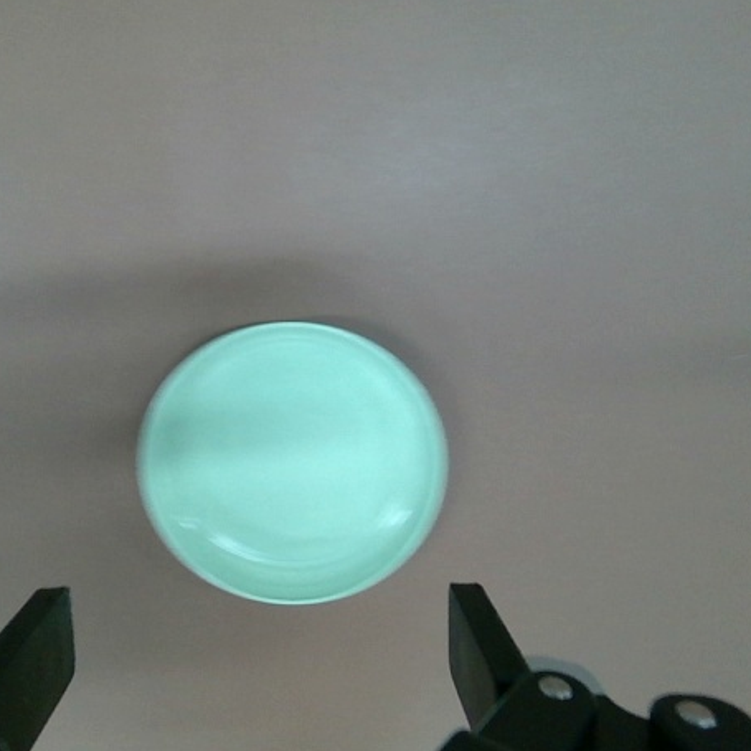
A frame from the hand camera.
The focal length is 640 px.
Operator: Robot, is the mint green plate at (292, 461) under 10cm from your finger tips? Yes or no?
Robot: No.
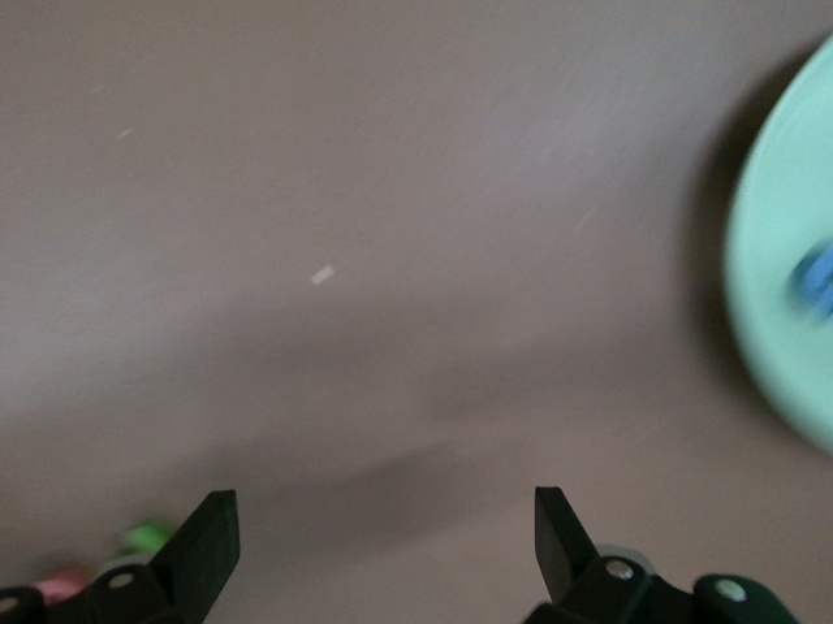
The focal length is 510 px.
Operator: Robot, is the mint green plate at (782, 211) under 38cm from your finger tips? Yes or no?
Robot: Yes.
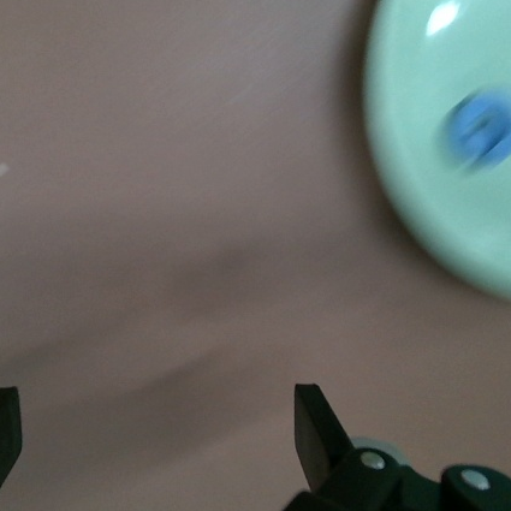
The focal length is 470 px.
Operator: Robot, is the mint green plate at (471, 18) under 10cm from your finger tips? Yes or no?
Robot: No.
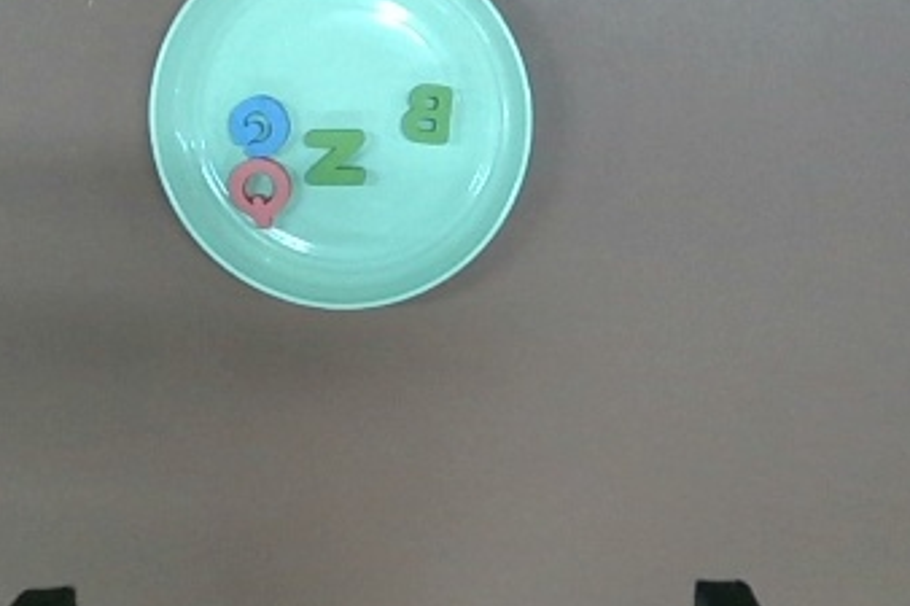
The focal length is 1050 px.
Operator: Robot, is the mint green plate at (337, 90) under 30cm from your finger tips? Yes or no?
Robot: No.
